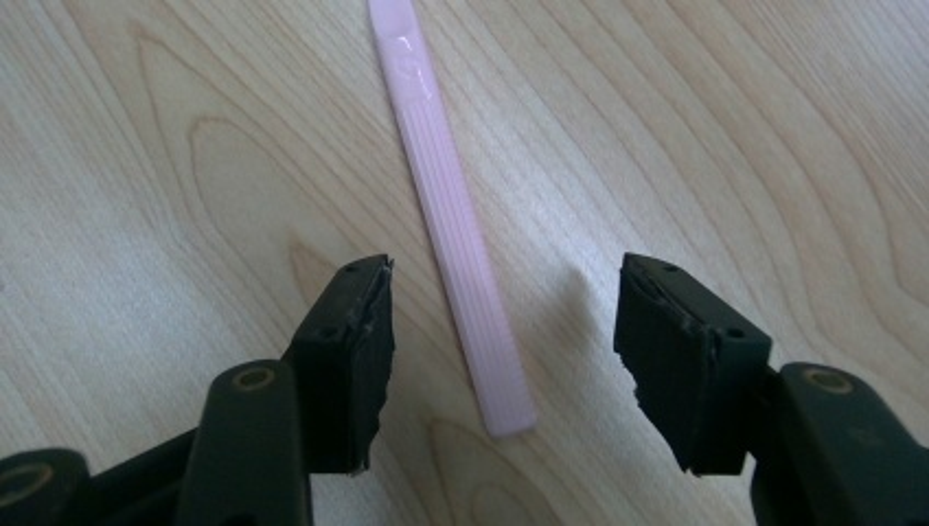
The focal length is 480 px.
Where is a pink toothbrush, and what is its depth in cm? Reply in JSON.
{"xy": [450, 220], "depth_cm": 12.2}
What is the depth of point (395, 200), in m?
0.126
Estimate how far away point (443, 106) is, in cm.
12.7
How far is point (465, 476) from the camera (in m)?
0.122
